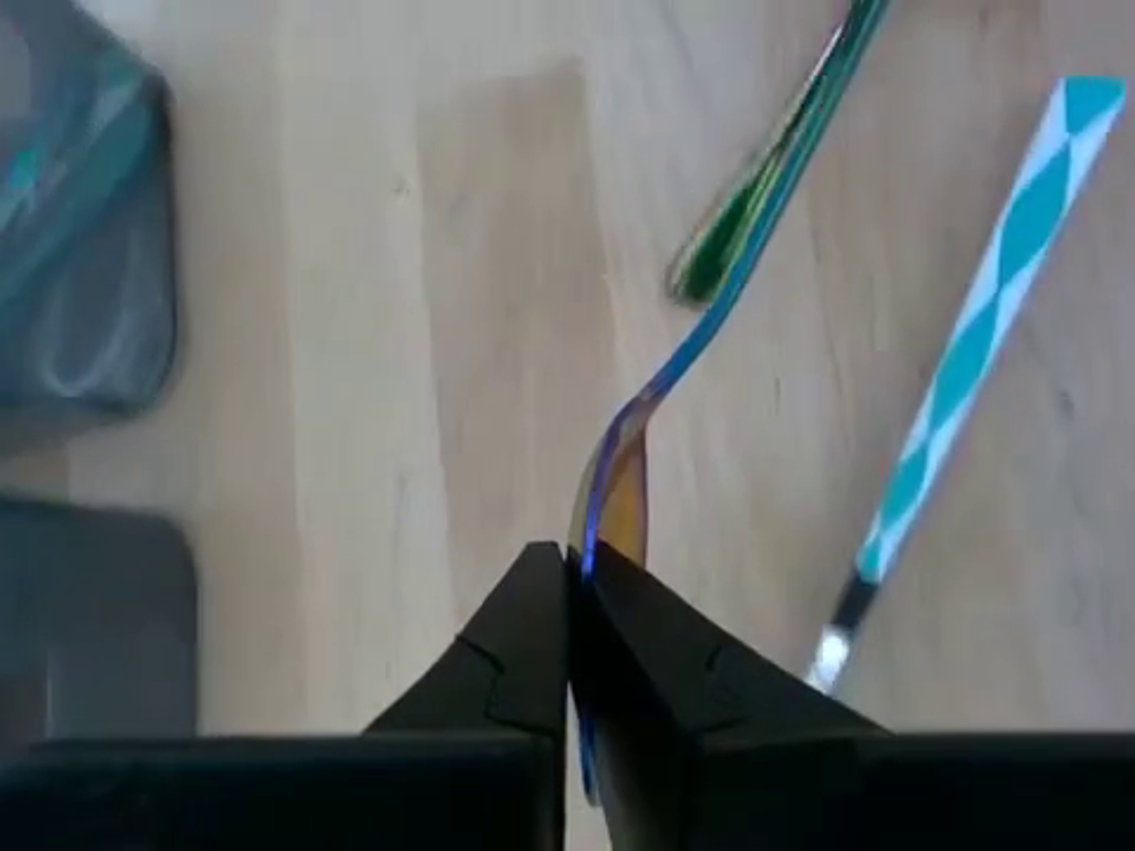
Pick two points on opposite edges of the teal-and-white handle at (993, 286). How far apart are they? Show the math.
True size ≈ 10.0 cm
Edges: (854, 565), (1099, 77)
Size in pixels = √((1099 − 854)² + (565 − 77)²) = 546 px
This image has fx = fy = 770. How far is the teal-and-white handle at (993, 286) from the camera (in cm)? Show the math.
Depth = focal length × true size / size in pixels = 770 × 10.0 / 546 = 14.1 cm
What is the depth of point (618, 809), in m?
0.079
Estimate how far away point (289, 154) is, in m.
0.226
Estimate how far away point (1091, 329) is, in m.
0.141
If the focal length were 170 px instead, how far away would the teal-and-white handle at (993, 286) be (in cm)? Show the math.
Depth = focal length × true size / size in pixels = 170 × 10.0 / 546 = 3.1 cm
